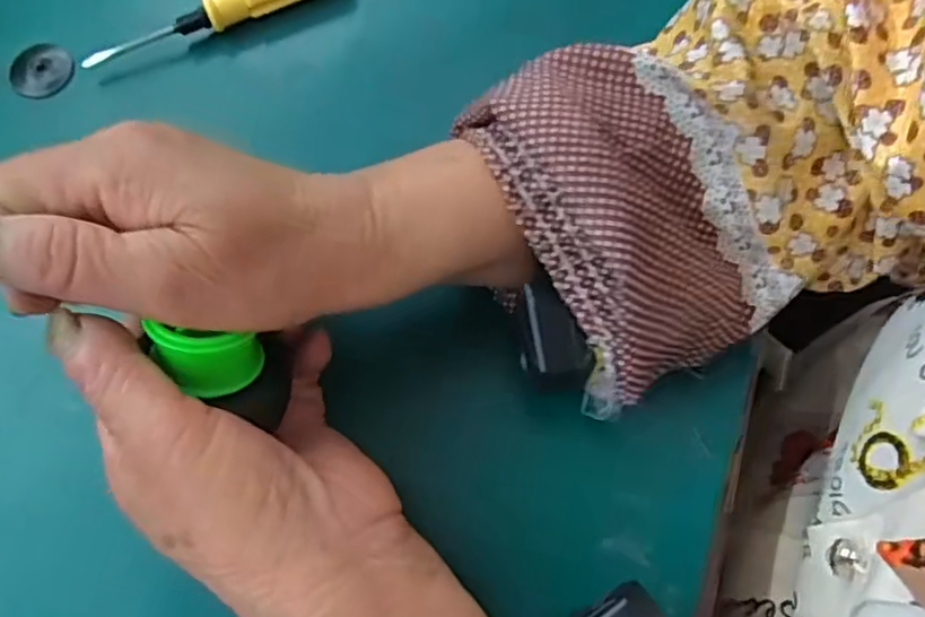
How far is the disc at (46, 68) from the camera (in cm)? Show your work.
Opposite edges: (9, 70), (75, 70)
Actual size ≈ 3.0 cm
Size in the image = 75 - 9 = 66 px
Focal length ≈ 700 px
Depth = focal length * actual size / size in the image = 700 * 3.0 / 66 = 31.8 cm
